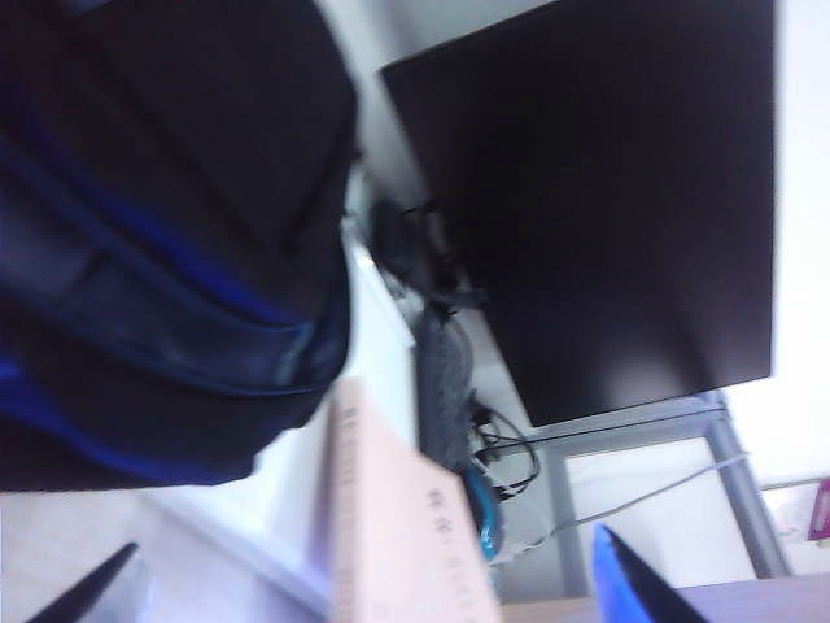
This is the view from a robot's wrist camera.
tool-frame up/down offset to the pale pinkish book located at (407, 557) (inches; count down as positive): 9.1
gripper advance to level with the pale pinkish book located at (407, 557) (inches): 7.2
